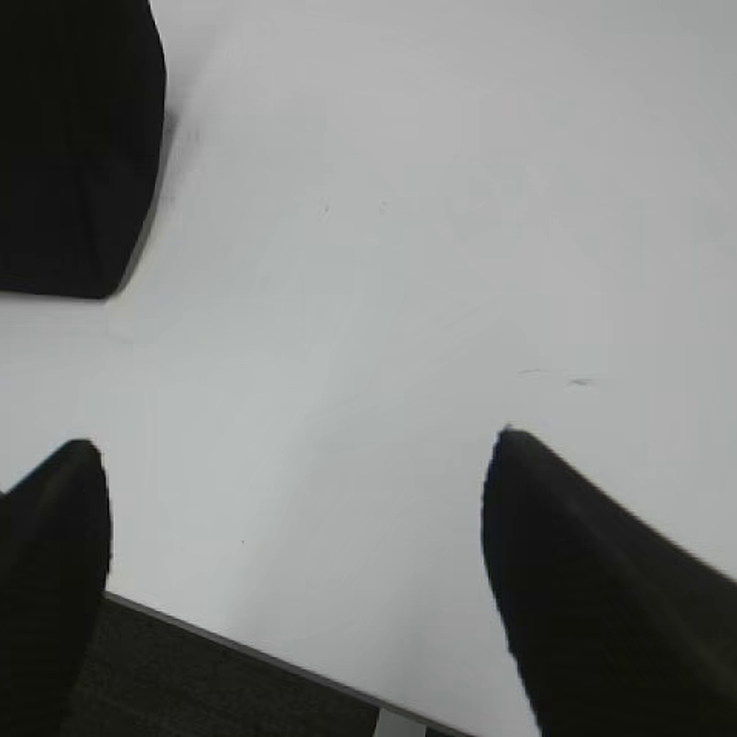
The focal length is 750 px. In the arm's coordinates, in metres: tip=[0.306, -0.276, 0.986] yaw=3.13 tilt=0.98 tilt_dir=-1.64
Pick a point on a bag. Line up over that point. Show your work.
Bag: at (13, 171)
Going straight down, the gripper lands at: (253, 682)
Error right in the image: about -0.106 m
Error up in the image: about 0.188 m
Image right, in the arm's axes = (cos(yaw), sin(yaw)) = (cos(3.13), sin(3.13)) = (-1.000, 0.012)
Image up, in the arm's axes = (-sin(yaw), cos(yaw)) = (-0.012, -1.000)
Move = error right * image right + error up * image up = -0.106 * (-1.000, 0.012) + 0.188 * (-0.012, -1.000) = (0.104, -0.189) m
Goal = tip + move = (0.306, -0.276) + (0.104, -0.189) = (0.410, -0.465) m
Distance to move = sqrt(0.104^2 + (-0.189)^2) = 0.216 m
Lined up before the move (within 0.02 m)? 0.216 >= 0.02, so no
